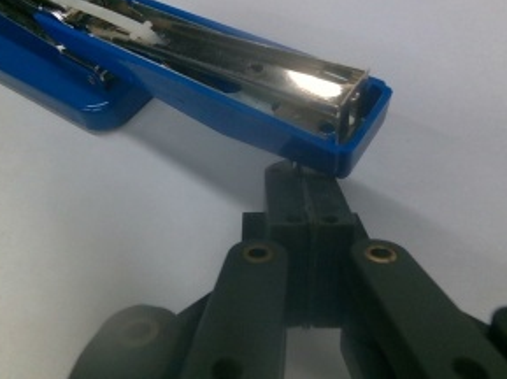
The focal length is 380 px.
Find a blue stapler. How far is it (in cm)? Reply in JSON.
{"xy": [86, 46], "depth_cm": 11.9}
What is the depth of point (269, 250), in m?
0.070
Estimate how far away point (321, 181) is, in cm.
9.0
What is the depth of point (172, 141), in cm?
13.4
